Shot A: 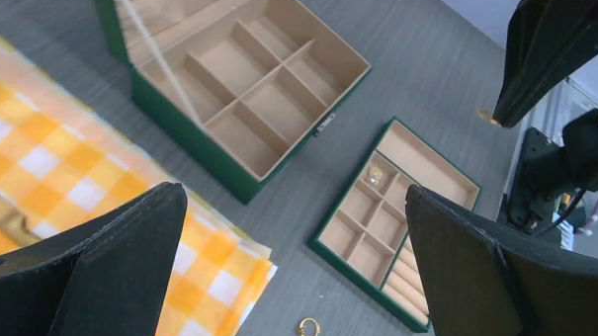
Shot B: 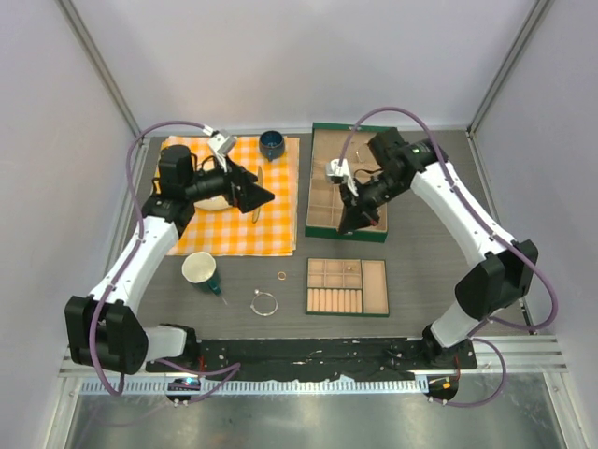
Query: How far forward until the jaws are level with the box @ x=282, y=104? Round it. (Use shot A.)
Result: 11 inches
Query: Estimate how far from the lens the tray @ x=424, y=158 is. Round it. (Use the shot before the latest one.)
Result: 21 inches
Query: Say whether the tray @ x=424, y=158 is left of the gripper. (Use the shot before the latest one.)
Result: nope
